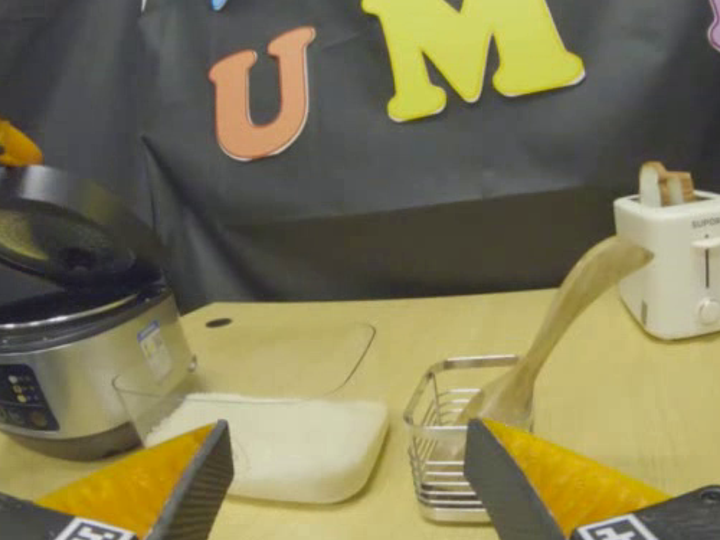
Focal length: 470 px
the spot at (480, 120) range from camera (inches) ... 29
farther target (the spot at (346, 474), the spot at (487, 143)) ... spot at (487, 143)
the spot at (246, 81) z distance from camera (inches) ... 40
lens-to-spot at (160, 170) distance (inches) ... 49
